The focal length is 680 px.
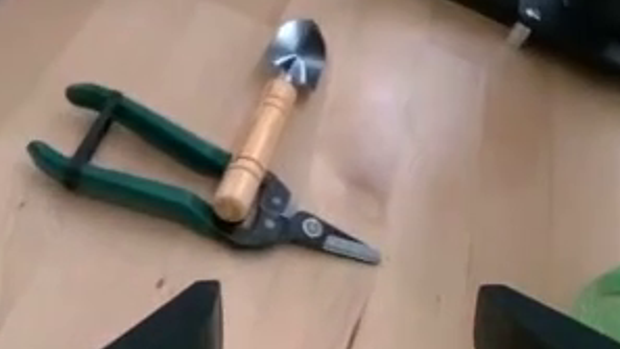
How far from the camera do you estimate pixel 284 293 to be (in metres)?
0.303

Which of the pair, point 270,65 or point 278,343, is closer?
point 278,343

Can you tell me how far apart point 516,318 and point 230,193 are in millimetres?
215

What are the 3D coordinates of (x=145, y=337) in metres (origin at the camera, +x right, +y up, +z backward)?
(-0.020, -0.020, -0.082)

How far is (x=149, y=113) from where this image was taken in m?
0.319

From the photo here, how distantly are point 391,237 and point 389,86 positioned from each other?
4.27 inches

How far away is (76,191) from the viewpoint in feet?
0.976

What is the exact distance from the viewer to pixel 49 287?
27.1 cm

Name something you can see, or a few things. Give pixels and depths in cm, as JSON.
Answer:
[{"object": "wooden-handled trowel", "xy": [264, 109], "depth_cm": 33.8}]

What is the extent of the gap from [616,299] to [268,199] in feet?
0.534

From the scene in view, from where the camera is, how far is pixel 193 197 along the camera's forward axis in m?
0.304

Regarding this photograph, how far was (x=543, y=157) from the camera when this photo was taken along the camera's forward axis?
1.370ft

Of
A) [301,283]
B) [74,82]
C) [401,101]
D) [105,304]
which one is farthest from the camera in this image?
[401,101]

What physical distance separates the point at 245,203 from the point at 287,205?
3.3 cm

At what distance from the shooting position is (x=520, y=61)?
470 millimetres

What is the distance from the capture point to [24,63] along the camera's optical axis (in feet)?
1.101

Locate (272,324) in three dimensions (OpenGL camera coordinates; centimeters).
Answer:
(-1.6, -6.5, -29.2)

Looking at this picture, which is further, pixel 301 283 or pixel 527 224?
pixel 527 224
